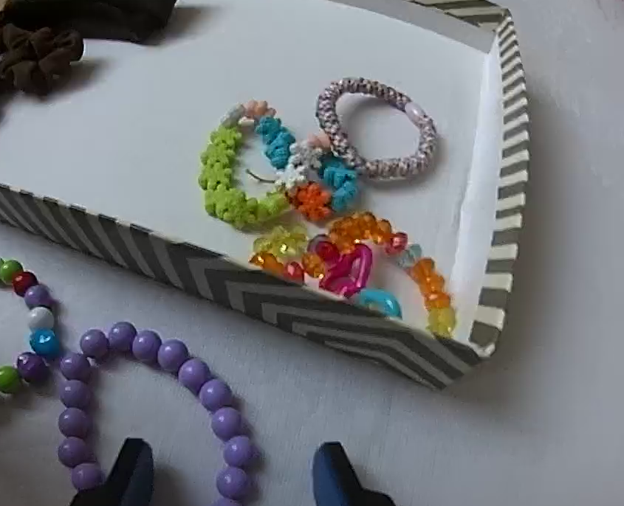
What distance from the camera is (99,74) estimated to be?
212 mm

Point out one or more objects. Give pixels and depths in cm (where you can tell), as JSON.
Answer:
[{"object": "purple bracelet", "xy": [153, 442]}, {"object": "worktop", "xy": [582, 459], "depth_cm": 13.3}, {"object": "striped tray", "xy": [176, 266], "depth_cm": 13.2}]

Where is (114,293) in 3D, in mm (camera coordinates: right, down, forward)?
(-67, 13, 144)

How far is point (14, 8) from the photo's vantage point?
20.8 cm

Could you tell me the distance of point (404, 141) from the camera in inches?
7.86

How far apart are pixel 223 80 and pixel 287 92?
0.106ft

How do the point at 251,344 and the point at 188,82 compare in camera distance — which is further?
the point at 188,82

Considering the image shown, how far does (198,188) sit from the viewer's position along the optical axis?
0.567 feet

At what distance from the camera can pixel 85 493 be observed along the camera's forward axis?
7.8cm

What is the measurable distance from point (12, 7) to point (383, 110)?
0.230 metres

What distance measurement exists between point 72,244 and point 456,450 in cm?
15.0

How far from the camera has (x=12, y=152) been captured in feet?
0.588

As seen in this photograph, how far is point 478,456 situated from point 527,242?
0.319 ft

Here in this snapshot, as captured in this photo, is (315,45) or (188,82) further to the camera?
(315,45)

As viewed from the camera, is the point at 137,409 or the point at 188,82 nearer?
the point at 137,409

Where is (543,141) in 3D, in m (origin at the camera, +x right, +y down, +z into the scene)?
(0.133, -0.068, 0.229)

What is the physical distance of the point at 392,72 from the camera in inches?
9.03

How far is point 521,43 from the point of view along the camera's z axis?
275 mm
